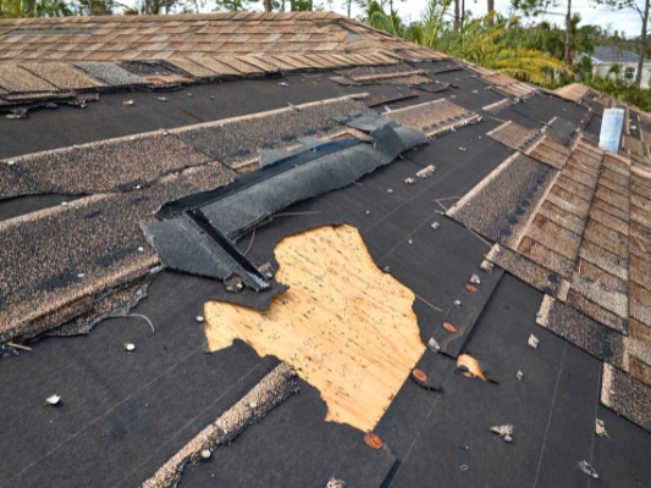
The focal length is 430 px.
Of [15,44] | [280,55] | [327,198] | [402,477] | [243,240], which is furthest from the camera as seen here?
[15,44]

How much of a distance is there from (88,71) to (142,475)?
3.50 metres

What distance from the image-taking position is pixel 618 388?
2015mm

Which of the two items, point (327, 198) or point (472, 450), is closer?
point (472, 450)

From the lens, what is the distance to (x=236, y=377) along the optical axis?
145 cm

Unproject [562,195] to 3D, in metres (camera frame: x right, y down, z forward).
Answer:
(2.05, -0.42, 3.83)

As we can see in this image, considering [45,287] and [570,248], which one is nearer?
[45,287]

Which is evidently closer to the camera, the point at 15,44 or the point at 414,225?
the point at 414,225

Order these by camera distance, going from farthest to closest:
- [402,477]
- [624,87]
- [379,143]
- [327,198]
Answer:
[624,87] → [379,143] → [327,198] → [402,477]

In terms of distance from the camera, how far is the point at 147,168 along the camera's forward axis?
2.42 meters

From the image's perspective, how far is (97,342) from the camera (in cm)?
143

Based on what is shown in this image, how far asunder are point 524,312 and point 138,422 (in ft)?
6.27

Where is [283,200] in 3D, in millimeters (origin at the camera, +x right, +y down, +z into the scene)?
(-235, -244, 2433)

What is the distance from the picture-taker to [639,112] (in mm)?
9938

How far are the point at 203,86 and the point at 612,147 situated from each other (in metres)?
5.37

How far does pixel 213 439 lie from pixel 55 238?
1115 millimetres

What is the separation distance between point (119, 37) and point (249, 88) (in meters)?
5.86

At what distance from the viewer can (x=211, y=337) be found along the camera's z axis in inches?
62.1

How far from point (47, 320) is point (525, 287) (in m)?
2.35

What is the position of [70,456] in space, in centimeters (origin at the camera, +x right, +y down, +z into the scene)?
(-68, 57, 113)

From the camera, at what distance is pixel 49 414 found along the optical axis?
3.95 ft

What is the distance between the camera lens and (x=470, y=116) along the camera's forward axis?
17.7ft

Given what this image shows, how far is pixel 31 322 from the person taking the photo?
140 cm
